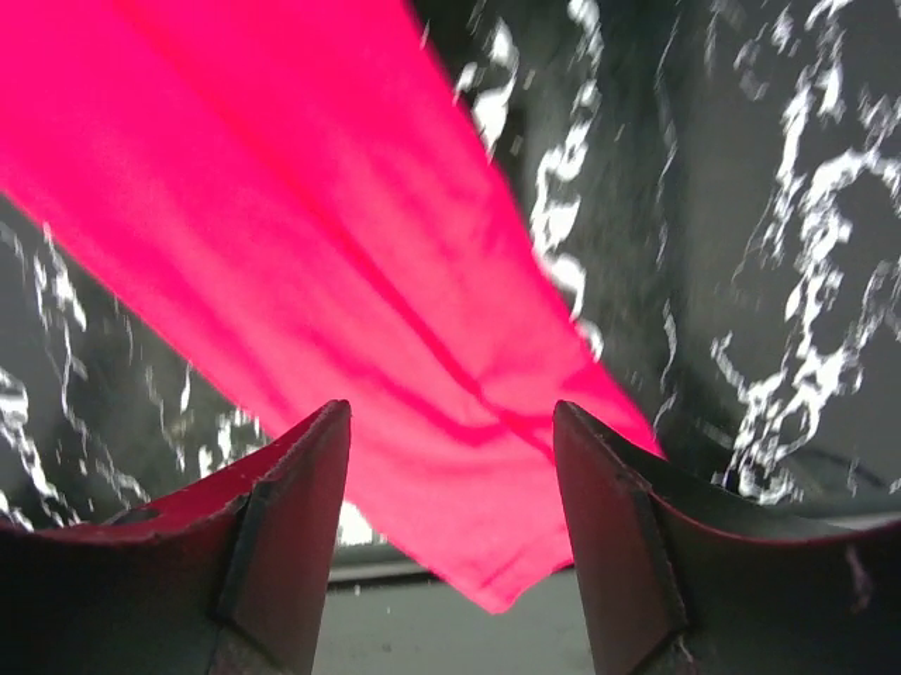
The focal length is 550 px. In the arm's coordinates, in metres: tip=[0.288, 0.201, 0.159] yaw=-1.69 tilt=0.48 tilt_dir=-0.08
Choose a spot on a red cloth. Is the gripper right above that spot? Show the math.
Red cloth: at (268, 172)
Where the gripper would land: (457, 272)
Offset right in the image ≈ -0.091 m
Offset up in the image ≈ 0.051 m
Image right, in the arm's axes = (cos(yaw), sin(yaw)) = (cos(-1.69), sin(-1.69)) = (-0.119, -0.993)
Image up, in the arm's axes = (-sin(yaw), cos(yaw)) = (0.993, -0.119)
Move = offset right × image right + offset up × image up = -0.091 × (-0.119, -0.993) + 0.051 × (0.993, -0.119) = (0.061, 0.084) m
Goal = tip + move = (0.288, 0.201) + (0.061, 0.084) = (0.349, 0.285) m
Distance to move = √(0.061² + 0.084²) = 0.104 m
Lined up (within 0.02 m)? 0.104 ≥ 0.02, so no
